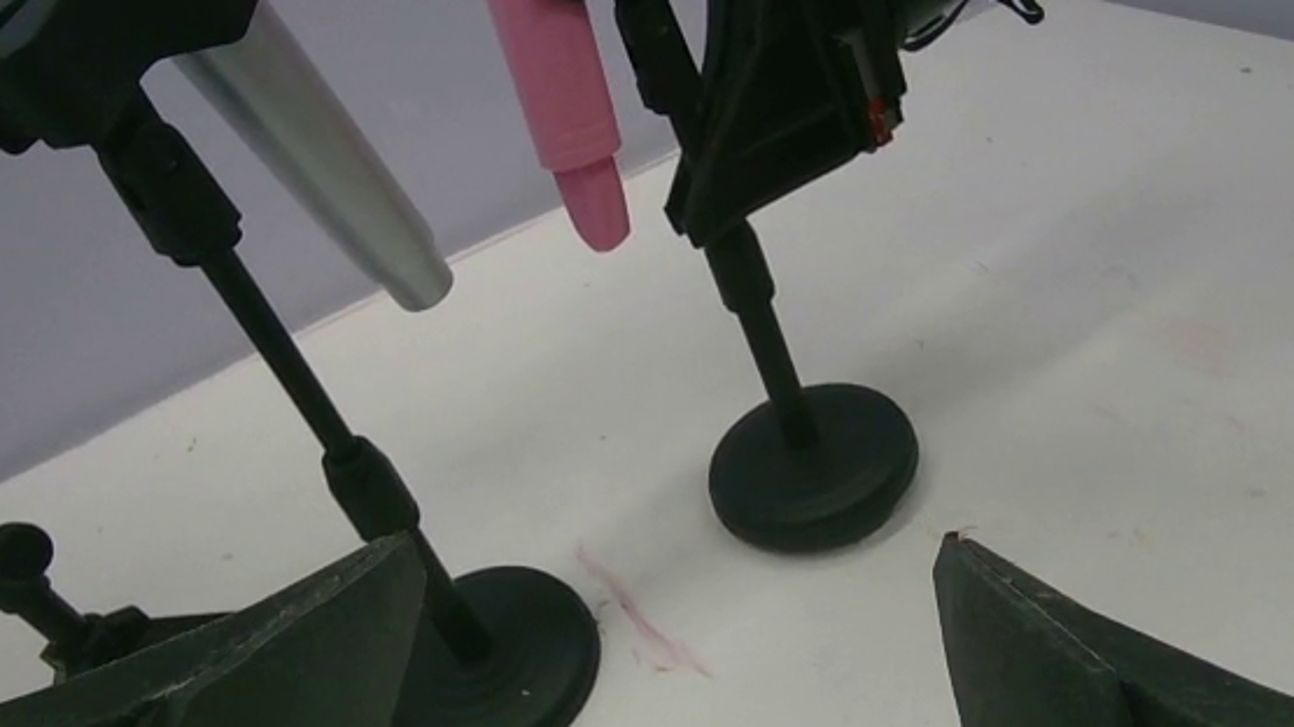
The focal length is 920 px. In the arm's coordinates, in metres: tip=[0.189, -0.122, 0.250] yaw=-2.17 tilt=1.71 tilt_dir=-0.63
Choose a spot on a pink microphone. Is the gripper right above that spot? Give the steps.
Pink microphone: pixel (546, 33)
Going straight down, the gripper lands: below the image
Error right in the image ≈ -0.046 m
Error up in the image ≈ 0.224 m
Image right, in the arm's axes = (cos(yaw), sin(yaw)) = (cos(-2.17), sin(-2.17)) = (-0.564, -0.826)
Image up, in the arm's axes = (-sin(yaw), cos(yaw)) = (0.826, -0.564)
Move = error right * image right + error up * image up = -0.046 * (-0.564, -0.826) + 0.224 * (0.826, -0.564) = (0.211, -0.088) m
Target = tip + move = (0.189, -0.122) + (0.211, -0.088) = (0.400, -0.210) m
Length of the move = sqrt(0.211^2 + (-0.088)^2) = 0.229 m
Lined up (within 0.02 m)? 0.229 >= 0.02, so no
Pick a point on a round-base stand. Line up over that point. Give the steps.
Round-base stand: pixel (472, 721)
Going straight down, the gripper lands: below the image
Error right in the image ≈ -0.143 m
Error up in the image ≈ 0.118 m
Image right, in the arm's axes = (cos(yaw), sin(yaw)) = (cos(-2.17), sin(-2.17)) = (-0.564, -0.826)
Image up, in the arm's axes = (-sin(yaw), cos(yaw)) = (0.826, -0.564)
Move = error right * image right + error up * image up = -0.143 * (-0.564, -0.826) + 0.118 * (0.826, -0.564) = (0.178, 0.052) m
Target = tip + move = (0.189, -0.122) + (0.178, 0.052) = (0.367, -0.070) m
Length of the move = sqrt(0.178^2 + 0.052^2) = 0.185 m
Lined up before the move (within 0.02 m)? 0.185 >= 0.02, so no
